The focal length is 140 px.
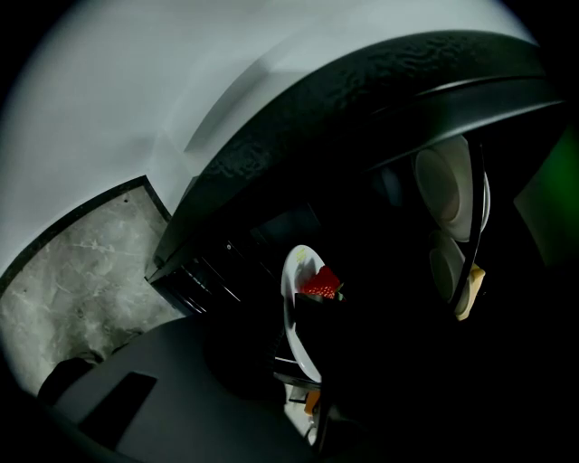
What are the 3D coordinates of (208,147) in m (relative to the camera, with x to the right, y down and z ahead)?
(-0.248, -0.251, 0.355)

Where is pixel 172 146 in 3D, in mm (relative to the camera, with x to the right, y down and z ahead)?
(-387, -272, 334)

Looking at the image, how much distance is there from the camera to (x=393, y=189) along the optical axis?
27.7 centimetres

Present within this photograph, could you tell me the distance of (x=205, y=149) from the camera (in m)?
0.357

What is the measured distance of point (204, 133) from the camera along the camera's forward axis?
31.9 cm

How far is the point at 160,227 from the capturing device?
0.501 m

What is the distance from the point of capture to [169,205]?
0.479 metres

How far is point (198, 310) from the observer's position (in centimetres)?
47.4

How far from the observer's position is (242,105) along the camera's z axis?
277mm

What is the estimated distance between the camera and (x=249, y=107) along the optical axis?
28.2 centimetres

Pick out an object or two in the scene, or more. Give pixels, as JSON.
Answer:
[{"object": "strawberry", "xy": [321, 284]}, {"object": "plate", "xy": [289, 288]}]
